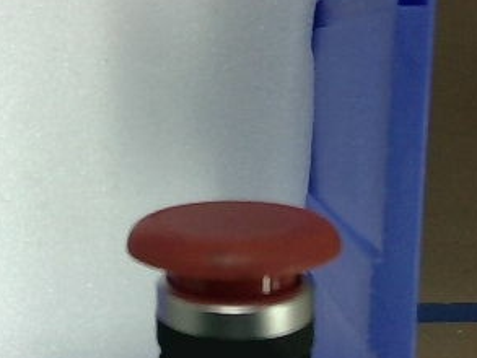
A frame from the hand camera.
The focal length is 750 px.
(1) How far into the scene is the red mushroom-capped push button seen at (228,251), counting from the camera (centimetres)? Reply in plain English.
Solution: The distance from the camera to the red mushroom-capped push button seen at (228,251) is 13.8 cm.
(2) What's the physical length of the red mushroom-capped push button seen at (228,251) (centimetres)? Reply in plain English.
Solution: The true length of the red mushroom-capped push button seen at (228,251), not its pixel size, is 4.1 cm.
